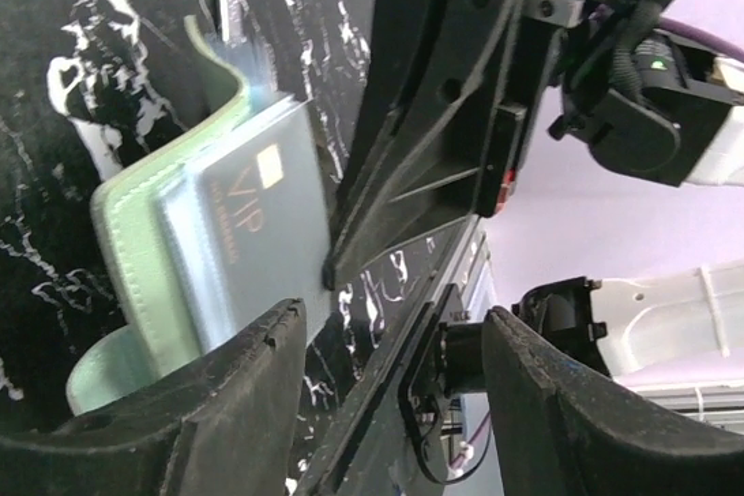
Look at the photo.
- How far away is the sage-green soft card holder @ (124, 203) from the hand's fingertips?
- 6.7 cm.
